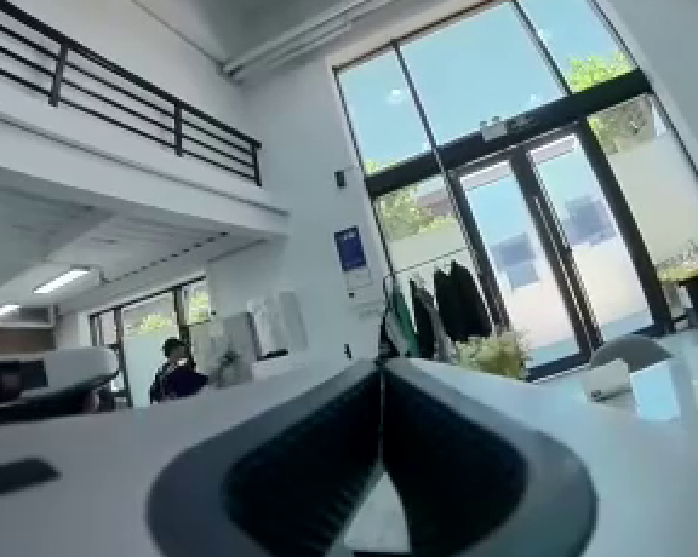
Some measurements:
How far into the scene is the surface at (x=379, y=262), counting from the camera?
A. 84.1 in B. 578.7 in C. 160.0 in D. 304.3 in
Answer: C
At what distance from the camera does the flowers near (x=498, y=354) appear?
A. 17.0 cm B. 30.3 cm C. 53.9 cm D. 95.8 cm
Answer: D
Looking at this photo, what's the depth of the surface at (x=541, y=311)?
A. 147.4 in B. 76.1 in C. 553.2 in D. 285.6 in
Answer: A
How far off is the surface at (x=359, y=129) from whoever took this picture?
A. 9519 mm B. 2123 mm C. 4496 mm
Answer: C
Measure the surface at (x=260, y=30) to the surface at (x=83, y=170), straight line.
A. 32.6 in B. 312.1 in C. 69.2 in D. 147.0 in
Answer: D
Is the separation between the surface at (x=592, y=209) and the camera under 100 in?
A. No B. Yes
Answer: A
